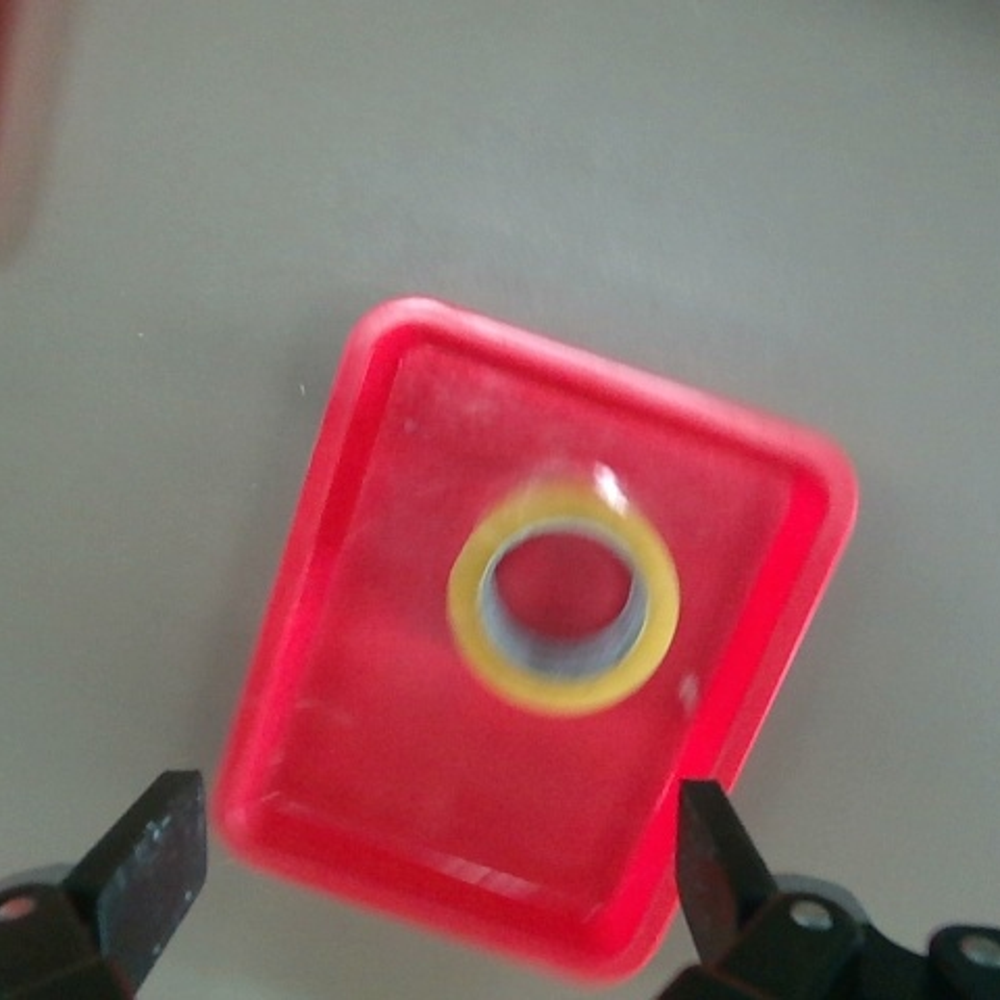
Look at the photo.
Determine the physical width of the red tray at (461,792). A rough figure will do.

Roughly 26 cm.

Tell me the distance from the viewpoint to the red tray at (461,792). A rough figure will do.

47 cm, roughly.

